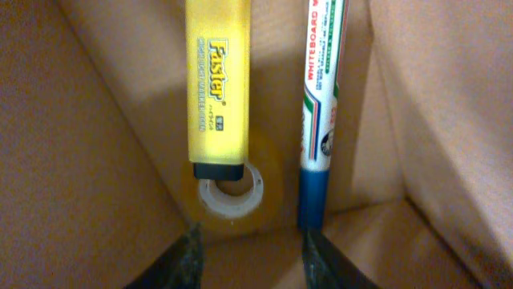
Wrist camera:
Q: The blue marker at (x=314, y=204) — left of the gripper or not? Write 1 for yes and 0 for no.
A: 0
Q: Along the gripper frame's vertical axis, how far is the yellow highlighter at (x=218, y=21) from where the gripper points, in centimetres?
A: 7.2 up
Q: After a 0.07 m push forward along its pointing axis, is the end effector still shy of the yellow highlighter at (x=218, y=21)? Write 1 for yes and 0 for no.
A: 0
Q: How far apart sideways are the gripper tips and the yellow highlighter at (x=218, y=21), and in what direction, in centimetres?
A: 1.3 left
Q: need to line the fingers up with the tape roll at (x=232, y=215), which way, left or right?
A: left
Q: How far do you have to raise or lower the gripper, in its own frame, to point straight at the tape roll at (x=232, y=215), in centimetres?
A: 3.2 down
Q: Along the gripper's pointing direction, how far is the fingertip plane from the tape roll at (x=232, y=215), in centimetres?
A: 5.1
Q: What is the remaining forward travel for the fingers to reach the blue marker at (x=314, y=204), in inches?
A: 1.5
